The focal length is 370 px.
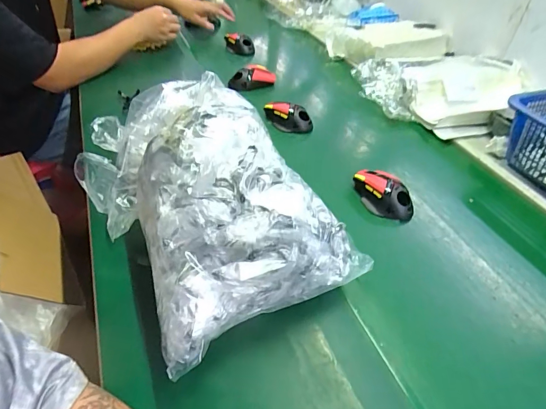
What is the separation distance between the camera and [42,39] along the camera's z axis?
815mm

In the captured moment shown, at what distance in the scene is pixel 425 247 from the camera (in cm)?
55.2

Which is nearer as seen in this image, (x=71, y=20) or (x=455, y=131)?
(x=455, y=131)

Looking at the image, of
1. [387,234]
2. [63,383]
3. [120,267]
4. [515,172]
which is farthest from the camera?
[515,172]

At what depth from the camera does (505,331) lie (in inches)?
17.81

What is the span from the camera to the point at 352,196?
636 mm

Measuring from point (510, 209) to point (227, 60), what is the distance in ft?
2.74

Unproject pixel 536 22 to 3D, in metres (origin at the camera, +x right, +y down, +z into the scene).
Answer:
(0.550, -0.381, 0.777)

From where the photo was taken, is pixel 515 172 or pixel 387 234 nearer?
pixel 387 234

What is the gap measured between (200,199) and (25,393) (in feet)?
0.73

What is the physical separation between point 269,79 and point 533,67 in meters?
0.58

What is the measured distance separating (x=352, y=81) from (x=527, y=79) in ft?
1.24

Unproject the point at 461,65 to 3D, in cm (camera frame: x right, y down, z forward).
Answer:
(42.0, -31.0, 82.9)

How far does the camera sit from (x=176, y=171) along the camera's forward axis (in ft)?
1.49

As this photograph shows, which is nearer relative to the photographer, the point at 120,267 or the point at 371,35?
the point at 120,267

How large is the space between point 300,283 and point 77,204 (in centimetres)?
128.8

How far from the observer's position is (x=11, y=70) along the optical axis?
31.71 inches

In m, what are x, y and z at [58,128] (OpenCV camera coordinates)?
(-0.584, -0.207, 1.013)

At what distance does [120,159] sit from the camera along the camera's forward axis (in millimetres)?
608

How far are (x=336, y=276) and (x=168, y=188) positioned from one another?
227 mm

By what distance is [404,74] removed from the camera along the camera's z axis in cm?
80.3

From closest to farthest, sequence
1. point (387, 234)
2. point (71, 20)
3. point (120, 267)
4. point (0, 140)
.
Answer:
point (120, 267) < point (387, 234) < point (0, 140) < point (71, 20)

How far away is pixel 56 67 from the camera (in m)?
0.84
